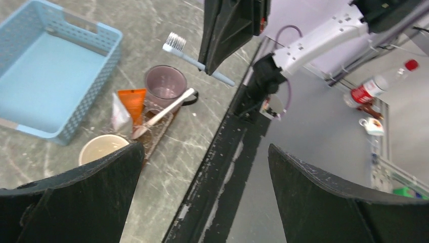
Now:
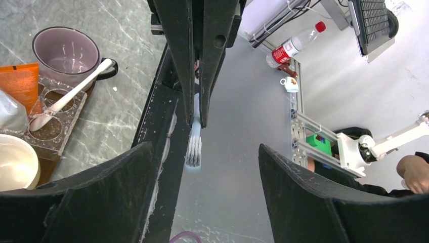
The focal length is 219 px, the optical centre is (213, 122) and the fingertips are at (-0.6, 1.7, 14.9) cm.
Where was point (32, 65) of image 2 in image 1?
[142, 90]
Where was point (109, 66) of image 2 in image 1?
[191, 94]
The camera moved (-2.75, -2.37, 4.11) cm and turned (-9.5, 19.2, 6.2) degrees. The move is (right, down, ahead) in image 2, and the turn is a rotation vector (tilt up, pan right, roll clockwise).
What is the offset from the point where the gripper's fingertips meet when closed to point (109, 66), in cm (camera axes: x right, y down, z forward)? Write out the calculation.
Match in image 1: (191, 94)
Lens distortion: small
Corrected for the turn = (191, 94) rotated by (9.5, -19.2, -6.2) degrees = (103, 58)
Shift in y = 58 - 66 = -8 px, too small to triangulate
Depth by eye ~ 31.4 cm
Right of the camera ~ -15.2 cm
Down from the camera ~ -8.2 cm
From the fingertips = (right, down, depth) - fingertips = (-15.2, -8.2, 31.4) - (-0.6, 1.7, 14.9) = (-14.6, -9.9, 16.5) cm
Would the fingertips close on that exact spot? no
